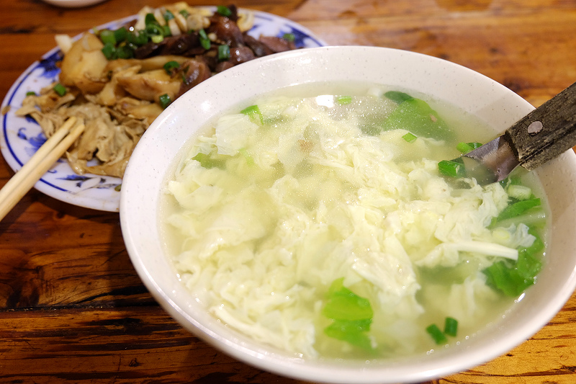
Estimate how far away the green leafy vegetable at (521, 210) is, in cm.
21.0
